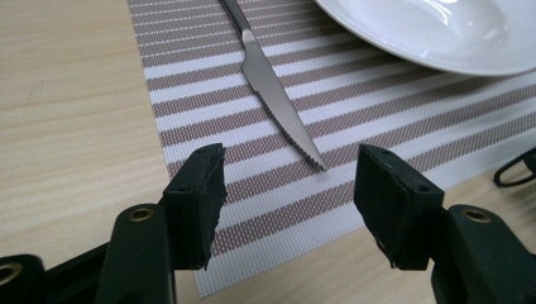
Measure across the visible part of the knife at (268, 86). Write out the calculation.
Real span ≈ 2.0 cm
Edges: (255, 94), (280, 81)
Span in the image = √((280 − 255)² + (94 − 81)²) = 28 px
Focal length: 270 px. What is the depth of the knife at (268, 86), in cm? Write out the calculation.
Distance from the camera = focal length × real span ÷ span in the image = 270 × 2.0 ÷ 28 = 19.3 cm
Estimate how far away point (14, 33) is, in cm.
19.1
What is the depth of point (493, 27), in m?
0.235
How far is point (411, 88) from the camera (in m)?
0.211
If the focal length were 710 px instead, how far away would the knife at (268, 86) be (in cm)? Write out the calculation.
Distance from the camera = focal length × real span ÷ span in the image = 710 × 2.0 ÷ 28 = 50.7 cm
